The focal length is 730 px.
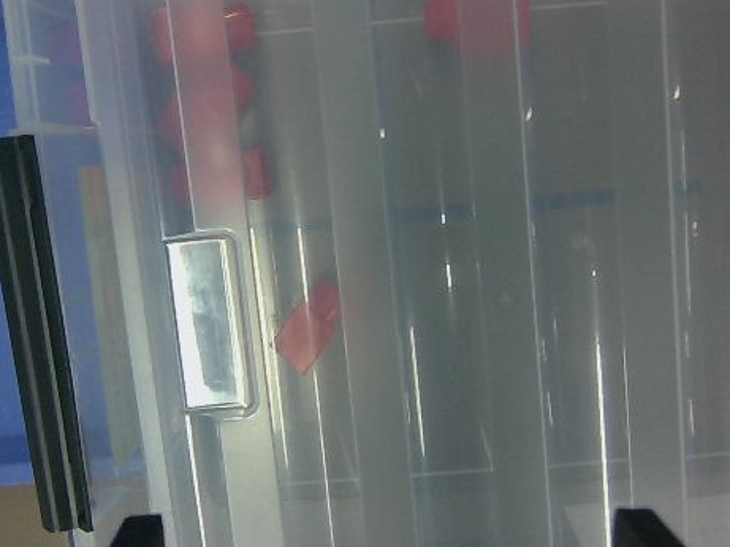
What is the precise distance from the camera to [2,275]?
0.308 meters

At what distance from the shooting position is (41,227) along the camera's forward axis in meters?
0.304

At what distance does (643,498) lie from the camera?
0.269 m

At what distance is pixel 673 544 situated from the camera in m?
0.131

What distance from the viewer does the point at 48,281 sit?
307 mm

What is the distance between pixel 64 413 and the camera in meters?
0.313

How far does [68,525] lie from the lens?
12.52 inches

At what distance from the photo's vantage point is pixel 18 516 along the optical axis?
511 mm

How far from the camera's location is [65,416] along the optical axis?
12.35 inches

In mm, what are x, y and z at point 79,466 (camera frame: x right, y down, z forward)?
(-125, 85, 316)
